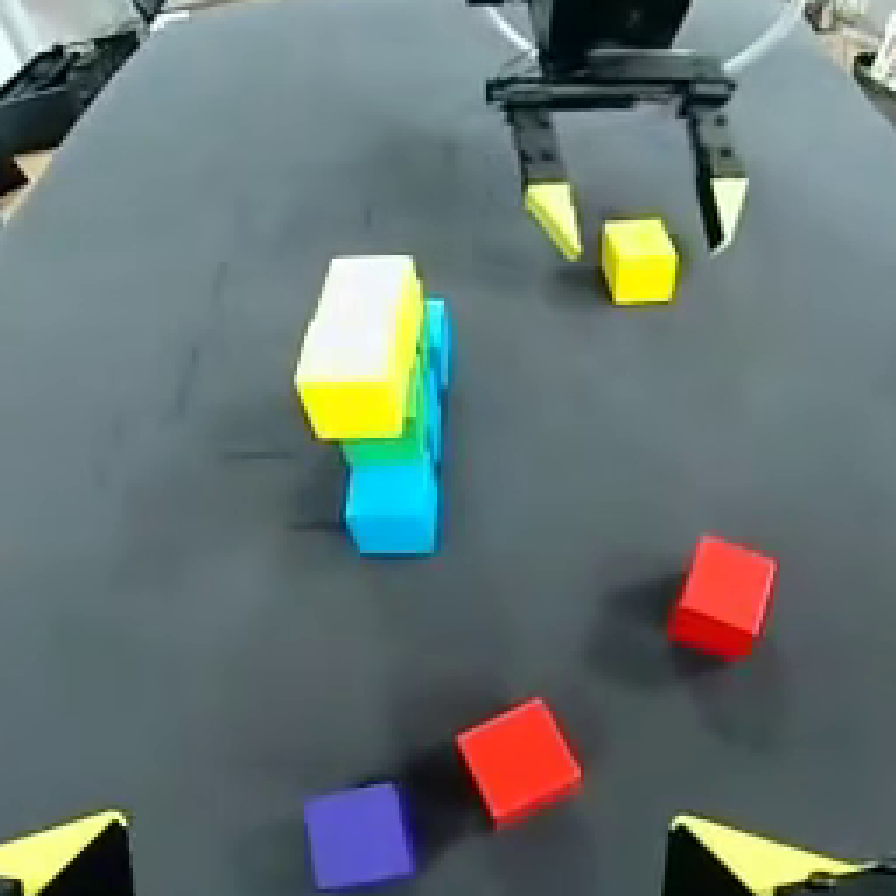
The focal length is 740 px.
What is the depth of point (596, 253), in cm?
36.1
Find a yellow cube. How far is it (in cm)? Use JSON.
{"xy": [365, 334], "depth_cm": 23.4}
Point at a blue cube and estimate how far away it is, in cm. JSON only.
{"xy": [386, 491], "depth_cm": 27.3}
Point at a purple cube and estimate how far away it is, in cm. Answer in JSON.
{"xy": [355, 831], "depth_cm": 22.0}
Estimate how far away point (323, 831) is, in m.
0.222
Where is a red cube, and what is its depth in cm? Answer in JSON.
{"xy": [722, 610], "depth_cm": 23.5}
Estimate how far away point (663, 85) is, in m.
0.309
